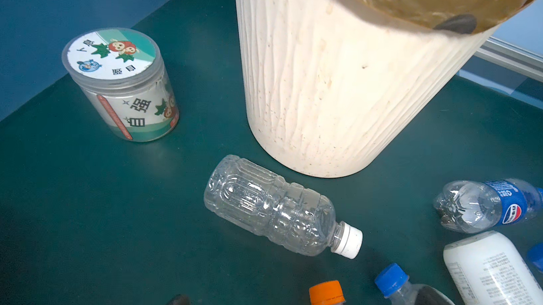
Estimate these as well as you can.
Does the ray from the fingers go within 4cm of the white cap at <351, 236>? Answer yes or no.
Answer:
no
